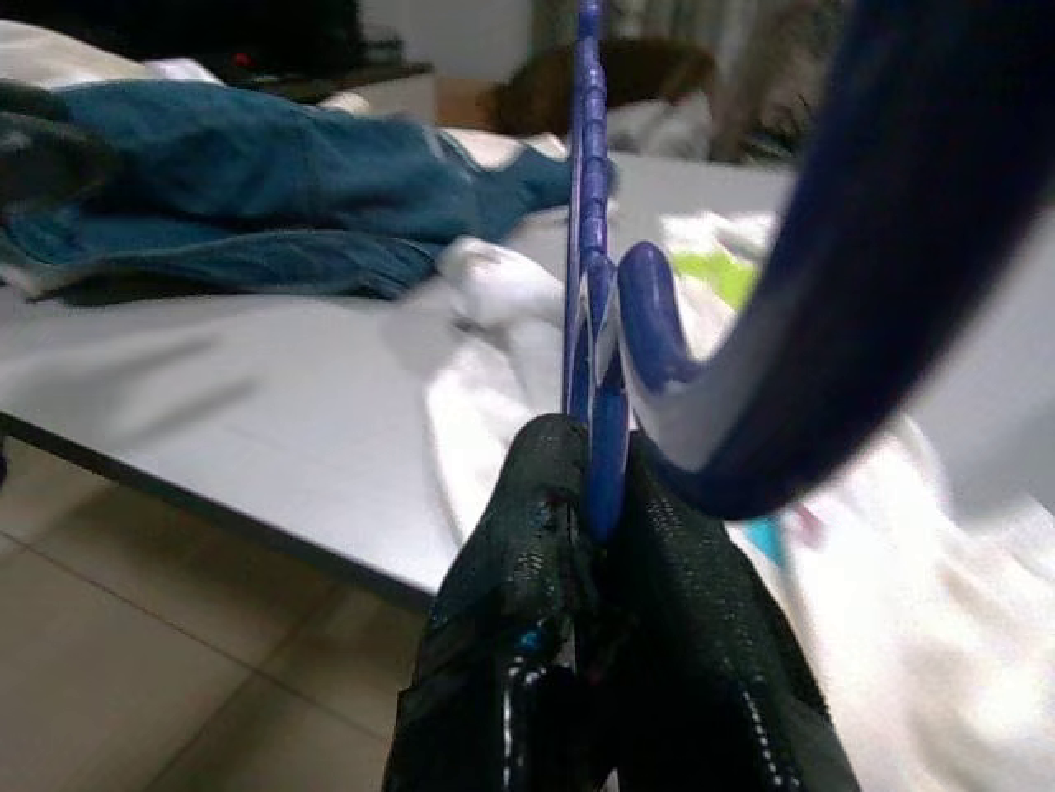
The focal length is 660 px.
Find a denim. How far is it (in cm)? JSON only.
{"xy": [248, 190], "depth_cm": 45.2}
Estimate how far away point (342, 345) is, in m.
0.392
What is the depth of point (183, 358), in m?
0.378
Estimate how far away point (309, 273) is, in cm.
44.2
